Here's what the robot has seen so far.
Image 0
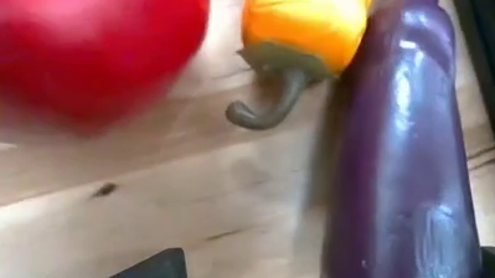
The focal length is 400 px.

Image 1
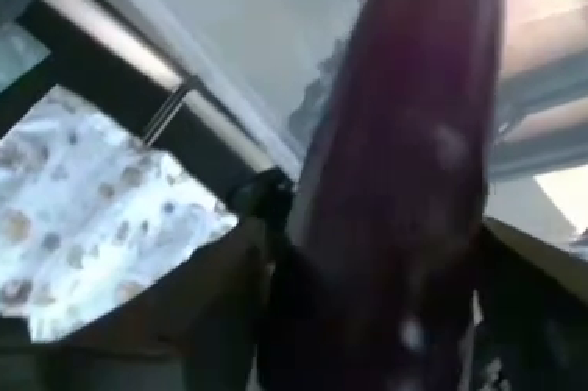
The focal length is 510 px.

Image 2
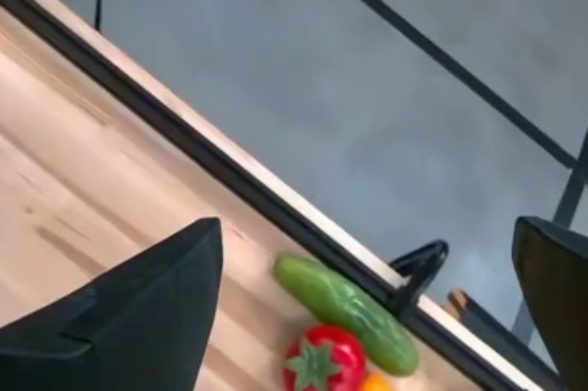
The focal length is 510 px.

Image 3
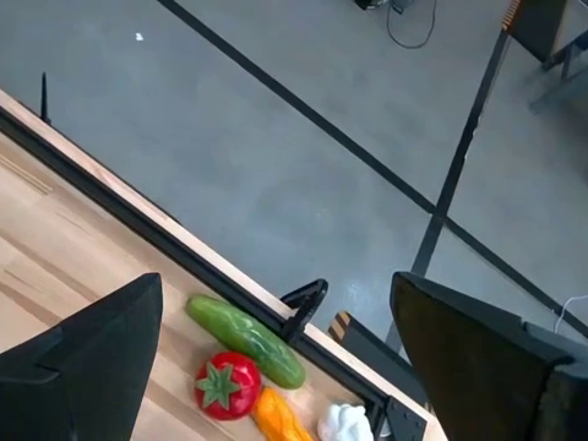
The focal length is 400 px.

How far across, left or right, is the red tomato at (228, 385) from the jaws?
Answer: Left 0.03 meters.
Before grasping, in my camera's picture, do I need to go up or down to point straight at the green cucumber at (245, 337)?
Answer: Down.
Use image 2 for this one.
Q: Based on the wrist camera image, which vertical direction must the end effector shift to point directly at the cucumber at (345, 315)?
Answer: Down.
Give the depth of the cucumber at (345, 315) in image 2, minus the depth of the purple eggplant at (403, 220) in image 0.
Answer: 0.37 meters.
